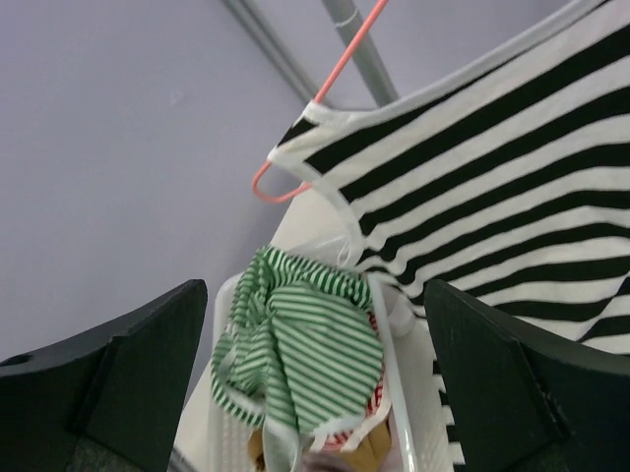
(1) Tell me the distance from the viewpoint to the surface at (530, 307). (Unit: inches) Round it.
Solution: 15
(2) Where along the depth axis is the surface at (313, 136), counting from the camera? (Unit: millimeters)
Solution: 252
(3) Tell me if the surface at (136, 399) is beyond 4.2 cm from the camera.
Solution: Yep.
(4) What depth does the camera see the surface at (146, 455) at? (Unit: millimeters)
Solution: 99
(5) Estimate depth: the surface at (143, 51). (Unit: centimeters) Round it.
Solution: 53
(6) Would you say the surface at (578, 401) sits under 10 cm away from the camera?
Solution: Yep.
